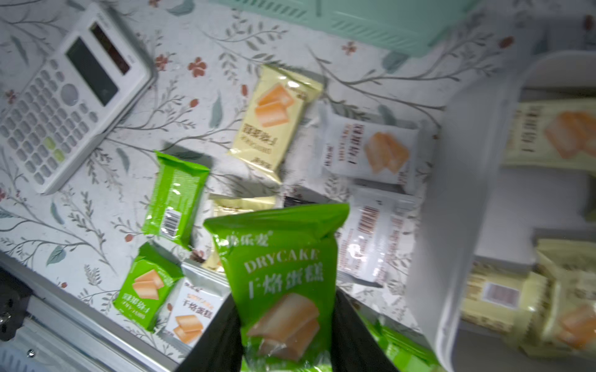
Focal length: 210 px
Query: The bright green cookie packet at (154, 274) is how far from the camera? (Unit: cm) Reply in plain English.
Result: The range from the camera to the bright green cookie packet at (154, 274) is 20.1 centimetres.
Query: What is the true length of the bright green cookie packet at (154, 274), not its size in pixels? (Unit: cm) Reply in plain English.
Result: The overall length of the bright green cookie packet at (154, 274) works out to 6.9 centimetres.
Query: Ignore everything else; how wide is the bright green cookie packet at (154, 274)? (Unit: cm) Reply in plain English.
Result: The bright green cookie packet at (154, 274) is approximately 4.2 centimetres in width.
